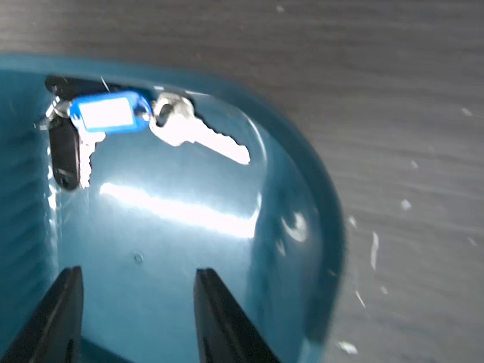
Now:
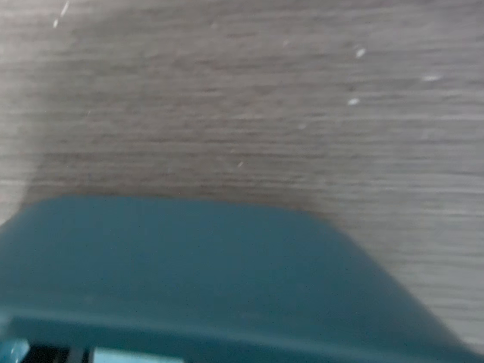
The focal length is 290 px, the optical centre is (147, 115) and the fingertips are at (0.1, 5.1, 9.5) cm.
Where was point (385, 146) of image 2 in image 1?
[302, 45]
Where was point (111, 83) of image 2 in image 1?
out of view
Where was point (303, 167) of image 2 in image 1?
[242, 58]
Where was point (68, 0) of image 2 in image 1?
out of view
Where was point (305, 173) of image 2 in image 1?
[243, 63]
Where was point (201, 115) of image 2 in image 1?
[173, 16]
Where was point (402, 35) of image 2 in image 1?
out of view
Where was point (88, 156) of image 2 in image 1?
[99, 44]
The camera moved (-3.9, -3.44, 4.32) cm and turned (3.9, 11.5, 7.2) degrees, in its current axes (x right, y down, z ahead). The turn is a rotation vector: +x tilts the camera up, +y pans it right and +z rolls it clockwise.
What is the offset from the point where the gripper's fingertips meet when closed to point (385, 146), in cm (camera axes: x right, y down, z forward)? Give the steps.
In image 1: (302, 45)
Lens distortion: small
With the camera's turn undone = (302, 45) rotated by (-3.9, -11.5, -7.2) degrees = (224, 56)
Disparity in x = 224 − 385 = -161 px
Pixels from centre = 224 − 147 = 77 px
Depth = (focal length × move right − pixels from centre × move ahead) ÷ disparity = (290 × (-3.9) − 77 × 4.32) ÷ (-161) = (-1131 − 332.64) ÷ (-161) = -1463.64 ÷ (-161) = 9.1 cm
Right of the camera = (x − centre x) × depth ÷ focal length = (385 − 147) × 9.1 ÷ 290 = 7.5 cm
Down from the camera = (y − centre y) × depth ÷ focal length = (146 − 115) × 9.1 ÷ 290 = 1.0 cm
From the fingertips = (right, down, depth) − fingertips = (7.5, 1.0, 9.1) − (0.1, 5.1, 9.5) = (7.4, -4.1, -0.4) cm
Is that point where the fingertips would close? no
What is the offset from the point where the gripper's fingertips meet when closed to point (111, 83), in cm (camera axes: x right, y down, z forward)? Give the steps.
In image 1: out of view, so can't triangulate
Depth by eye ≈ 10.3 cm
Right of the camera = (x − centre x) × depth ÷ focal length = (111 − 147) × 10.3 ÷ 290 = -1.3 cm
Down from the camera = (y − centre y) × depth ÷ focal length = (83 − 115) × 10.3 ÷ 290 = -1.1 cm
From the fingertips = (right, down, depth) − fingertips = (-1.3, -1.1, 10.3) − (0.1, 5.1, 9.5) = (-1.4, -6.2, 0.8) cm
Is that point where the fingertips would close? no
